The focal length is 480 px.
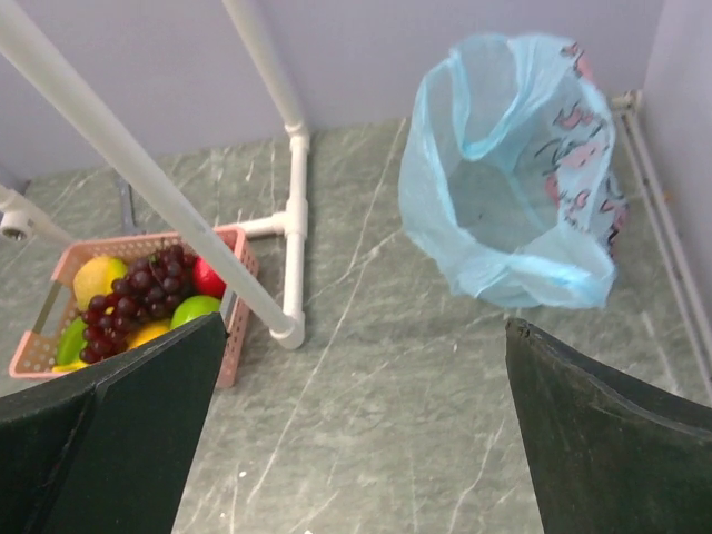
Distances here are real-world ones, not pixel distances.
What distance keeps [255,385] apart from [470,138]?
406mm

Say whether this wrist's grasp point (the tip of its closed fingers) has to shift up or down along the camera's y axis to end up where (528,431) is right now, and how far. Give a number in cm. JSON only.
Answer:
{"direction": "down", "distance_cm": 2.5}

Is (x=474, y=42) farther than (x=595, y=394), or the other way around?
(x=474, y=42)

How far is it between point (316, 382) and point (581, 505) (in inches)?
21.05

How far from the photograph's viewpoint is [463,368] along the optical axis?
566 millimetres

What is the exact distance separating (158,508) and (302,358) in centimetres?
52.5

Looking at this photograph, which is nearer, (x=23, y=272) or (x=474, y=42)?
(x=474, y=42)

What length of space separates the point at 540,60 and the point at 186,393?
0.51 meters

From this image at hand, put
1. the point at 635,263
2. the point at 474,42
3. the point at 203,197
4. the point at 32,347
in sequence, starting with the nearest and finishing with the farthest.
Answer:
1. the point at 474,42
2. the point at 635,263
3. the point at 32,347
4. the point at 203,197

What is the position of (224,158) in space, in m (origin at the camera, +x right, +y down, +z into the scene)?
(-0.239, -0.198, 0.889)

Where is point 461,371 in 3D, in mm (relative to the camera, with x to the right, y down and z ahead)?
(125, 123, 565)

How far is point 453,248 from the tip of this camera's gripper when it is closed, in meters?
0.38

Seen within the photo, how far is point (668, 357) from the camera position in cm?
51.0

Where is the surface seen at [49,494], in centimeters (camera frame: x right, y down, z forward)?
(-4.6, 3.5, 7.5)

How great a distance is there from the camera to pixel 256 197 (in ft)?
2.66

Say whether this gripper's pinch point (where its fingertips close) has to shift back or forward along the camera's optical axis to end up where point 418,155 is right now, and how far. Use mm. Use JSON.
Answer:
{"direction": "forward", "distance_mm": 392}

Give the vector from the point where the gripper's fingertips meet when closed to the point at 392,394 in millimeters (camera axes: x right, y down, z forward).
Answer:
(42, 133, 424)

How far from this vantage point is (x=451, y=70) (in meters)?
0.52

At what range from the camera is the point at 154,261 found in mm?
639

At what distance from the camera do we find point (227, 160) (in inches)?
34.81

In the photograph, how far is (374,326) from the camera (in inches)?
24.70

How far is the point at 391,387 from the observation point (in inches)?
22.77

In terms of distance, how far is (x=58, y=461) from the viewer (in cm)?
7.7

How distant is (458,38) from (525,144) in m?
0.24

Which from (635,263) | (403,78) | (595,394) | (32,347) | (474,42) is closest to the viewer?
(595,394)

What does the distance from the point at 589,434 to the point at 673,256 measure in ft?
1.99

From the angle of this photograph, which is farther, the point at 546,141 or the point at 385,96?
the point at 385,96
